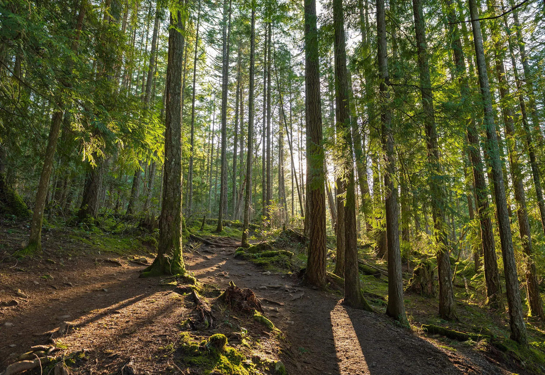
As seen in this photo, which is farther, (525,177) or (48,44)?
(525,177)

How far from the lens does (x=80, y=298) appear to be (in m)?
4.64

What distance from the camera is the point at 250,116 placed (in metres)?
12.4

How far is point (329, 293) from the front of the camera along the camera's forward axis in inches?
307

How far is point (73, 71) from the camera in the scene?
20.1 feet

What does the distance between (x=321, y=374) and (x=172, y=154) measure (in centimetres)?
549

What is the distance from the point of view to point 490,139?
6.53 meters

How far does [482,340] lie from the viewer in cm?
545

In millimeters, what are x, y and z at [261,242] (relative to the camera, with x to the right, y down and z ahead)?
(-532, 2699, 12906)

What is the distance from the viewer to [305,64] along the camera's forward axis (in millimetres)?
8250

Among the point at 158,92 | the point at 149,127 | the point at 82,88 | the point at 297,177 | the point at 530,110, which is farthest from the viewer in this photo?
the point at 297,177

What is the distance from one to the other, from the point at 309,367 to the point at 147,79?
1350 cm

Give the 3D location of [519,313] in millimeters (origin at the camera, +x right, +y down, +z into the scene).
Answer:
(5653, 2883, 5996)

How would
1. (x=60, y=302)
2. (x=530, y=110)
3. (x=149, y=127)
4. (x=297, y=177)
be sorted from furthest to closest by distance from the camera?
1. (x=297, y=177)
2. (x=530, y=110)
3. (x=149, y=127)
4. (x=60, y=302)

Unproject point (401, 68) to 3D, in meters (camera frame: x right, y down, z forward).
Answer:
(2.80, -2.60, 5.71)

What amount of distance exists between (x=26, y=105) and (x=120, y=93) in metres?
1.99

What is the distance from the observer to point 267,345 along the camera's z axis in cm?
391

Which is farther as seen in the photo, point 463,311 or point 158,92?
point 158,92

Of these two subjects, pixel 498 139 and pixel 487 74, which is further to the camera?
pixel 487 74

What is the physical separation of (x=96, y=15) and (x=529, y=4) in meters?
12.5

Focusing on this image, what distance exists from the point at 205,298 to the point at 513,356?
6176 mm

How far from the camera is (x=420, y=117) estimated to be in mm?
5297

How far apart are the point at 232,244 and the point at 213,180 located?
3229 cm
